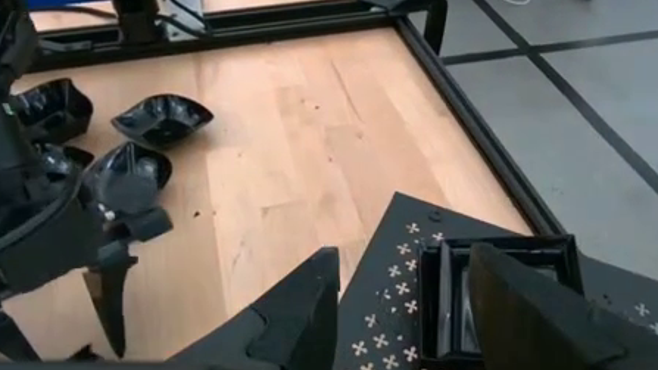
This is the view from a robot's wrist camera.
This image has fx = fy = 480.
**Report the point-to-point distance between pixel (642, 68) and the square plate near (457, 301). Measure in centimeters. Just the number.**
253.0

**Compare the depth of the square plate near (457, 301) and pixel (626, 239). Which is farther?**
pixel (626, 239)

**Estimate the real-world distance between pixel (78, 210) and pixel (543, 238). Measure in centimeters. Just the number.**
26.3

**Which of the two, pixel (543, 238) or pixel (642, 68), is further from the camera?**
pixel (642, 68)

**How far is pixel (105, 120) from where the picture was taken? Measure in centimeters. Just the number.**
58.6

